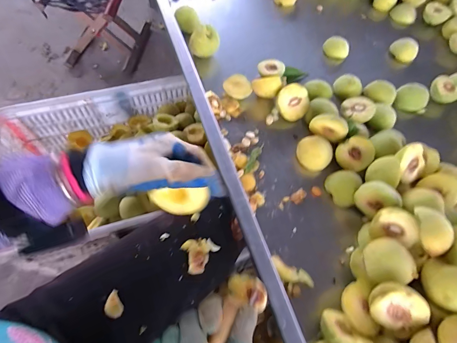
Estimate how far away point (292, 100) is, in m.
0.491
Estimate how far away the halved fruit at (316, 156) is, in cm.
46.2
